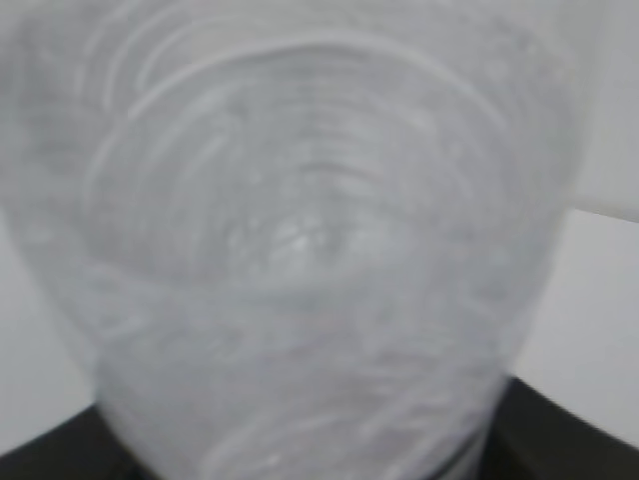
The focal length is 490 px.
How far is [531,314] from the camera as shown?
0.321 meters

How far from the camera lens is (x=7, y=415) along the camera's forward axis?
0.247 m

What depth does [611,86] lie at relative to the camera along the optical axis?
33.7 centimetres

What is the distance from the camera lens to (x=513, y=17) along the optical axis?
0.328m

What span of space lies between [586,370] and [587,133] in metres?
0.172

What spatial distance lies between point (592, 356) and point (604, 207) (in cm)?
15.2

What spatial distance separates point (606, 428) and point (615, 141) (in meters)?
0.204

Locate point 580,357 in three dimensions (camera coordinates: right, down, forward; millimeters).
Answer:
(159, 83, 304)

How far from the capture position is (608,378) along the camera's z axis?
29.4cm

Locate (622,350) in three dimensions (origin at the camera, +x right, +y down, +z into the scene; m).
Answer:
(0.189, 0.081, 0.310)

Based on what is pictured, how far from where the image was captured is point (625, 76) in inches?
13.02

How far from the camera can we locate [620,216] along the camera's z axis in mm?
407

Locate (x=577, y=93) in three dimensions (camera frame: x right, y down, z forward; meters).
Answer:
(0.178, -0.090, 0.345)

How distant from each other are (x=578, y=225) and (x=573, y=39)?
0.146 m

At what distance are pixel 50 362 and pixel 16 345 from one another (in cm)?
2.4

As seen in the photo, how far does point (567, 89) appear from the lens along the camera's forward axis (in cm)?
34.4

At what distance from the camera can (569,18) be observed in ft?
1.033

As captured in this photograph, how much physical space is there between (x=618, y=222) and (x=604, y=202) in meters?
0.020
